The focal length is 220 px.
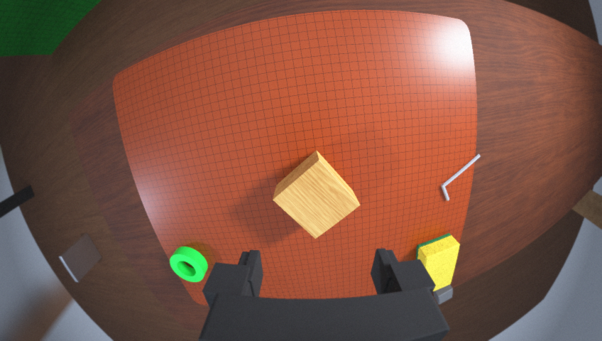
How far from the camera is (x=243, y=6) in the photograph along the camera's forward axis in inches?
31.61

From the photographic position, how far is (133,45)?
2.717 feet

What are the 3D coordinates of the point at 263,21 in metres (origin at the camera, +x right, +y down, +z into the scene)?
(-0.040, -0.156, 0.192)

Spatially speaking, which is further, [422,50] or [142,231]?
[142,231]

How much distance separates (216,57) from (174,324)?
252.4 centimetres

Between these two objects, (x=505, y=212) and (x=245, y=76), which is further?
(x=505, y=212)

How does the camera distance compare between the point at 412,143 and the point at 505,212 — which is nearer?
the point at 412,143

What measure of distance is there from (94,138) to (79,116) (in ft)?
0.180

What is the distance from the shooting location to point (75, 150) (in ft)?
3.336

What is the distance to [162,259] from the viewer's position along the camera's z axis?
0.296m

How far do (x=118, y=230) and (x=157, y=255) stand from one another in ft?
0.290

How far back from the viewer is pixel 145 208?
10.40 inches

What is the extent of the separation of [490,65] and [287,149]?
11.86 inches

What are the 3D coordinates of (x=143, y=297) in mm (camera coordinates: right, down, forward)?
(-1527, 1225, 1486)

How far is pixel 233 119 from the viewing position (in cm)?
22.6

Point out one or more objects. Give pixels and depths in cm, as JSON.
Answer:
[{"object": "block", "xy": [315, 195], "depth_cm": 21.3}, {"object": "hex key", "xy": [456, 175], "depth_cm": 24.2}, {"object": "sponge", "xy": [439, 258], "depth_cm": 25.3}]

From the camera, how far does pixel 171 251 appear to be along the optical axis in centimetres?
28.8

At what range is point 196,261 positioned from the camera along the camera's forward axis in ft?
0.892
